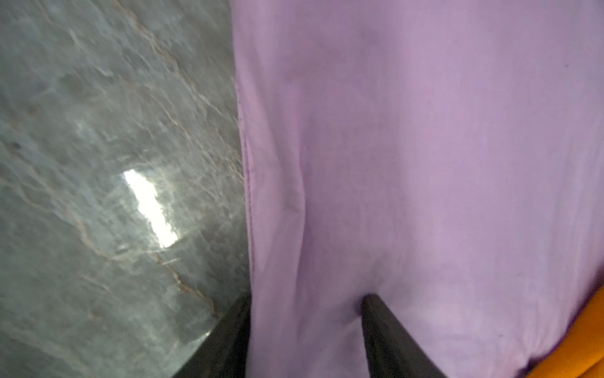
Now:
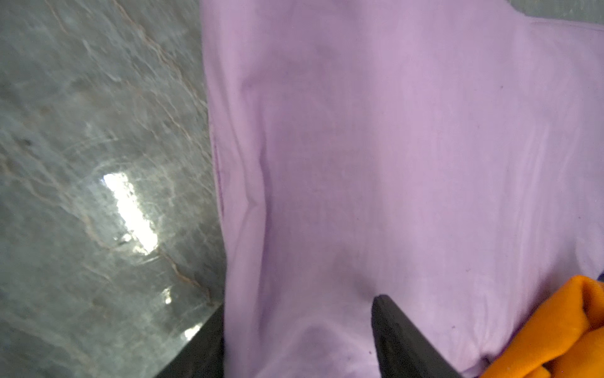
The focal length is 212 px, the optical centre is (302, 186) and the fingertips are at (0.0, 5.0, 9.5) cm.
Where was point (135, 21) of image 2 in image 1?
[125, 7]
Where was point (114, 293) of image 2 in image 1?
[113, 304]
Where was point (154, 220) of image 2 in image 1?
[153, 226]
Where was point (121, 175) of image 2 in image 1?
[116, 179]
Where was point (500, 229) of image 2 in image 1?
[555, 229]
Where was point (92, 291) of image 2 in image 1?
[91, 302]
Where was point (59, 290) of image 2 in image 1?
[57, 300]
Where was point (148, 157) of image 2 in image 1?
[145, 158]
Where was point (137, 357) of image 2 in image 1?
[139, 370]
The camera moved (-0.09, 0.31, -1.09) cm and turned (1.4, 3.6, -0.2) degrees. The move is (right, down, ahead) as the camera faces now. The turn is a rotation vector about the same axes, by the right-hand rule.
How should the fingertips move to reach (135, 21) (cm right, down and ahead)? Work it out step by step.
Same point in image 1: (125, 7)
Lens distortion: small
Corrected for the turn = (125, 7) rotated by (-1.4, -3.6, 0.2) degrees = (106, 5)
Disparity in x = 106 - 135 = -29 px
Pixels from centre = 106 - 302 = -196 px
Depth = (focal length * move right - pixels from centre * move ahead) / disparity = (212 * (-0.09) - (-196) * (-1.09)) / (-29) = (-19.08 - 213.64) / (-29) = -232.72 / (-29) = 8.0 cm
Right of the camera: about -6.4 cm
Down from the camera: about -5.9 cm
Offset = (right, down, depth) - fingertips = (-6.4, -5.9, 8.0) - (0.0, 5.0, 9.5) = (-6.4, -10.9, -1.5) cm
Between the fingers? no
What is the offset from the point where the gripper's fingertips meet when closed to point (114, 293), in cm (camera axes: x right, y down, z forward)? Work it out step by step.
Same point in image 1: (113, 304)
Lens distortion: small
Corrected for the turn = (113, 304) rotated by (-1.4, -3.6, 0.2) degrees = (84, 318)
Disparity in x = 84 - 114 = -30 px
Pixels from centre = 84 - 302 = -218 px
Depth = (focal length * move right - pixels from centre * move ahead) / disparity = (212 * (-0.09) - (-218) * (-1.09)) / (-30) = (-19.08 - 237.62) / (-30) = -256.7 / (-30) = 8.6 cm
Right of the camera: about -7.7 cm
Down from the camera: about 4.1 cm
Offset = (right, down, depth) - fingertips = (-7.7, 4.1, 8.6) - (0.0, 5.0, 9.5) = (-7.7, -0.9, -0.9) cm
Between the fingers? no
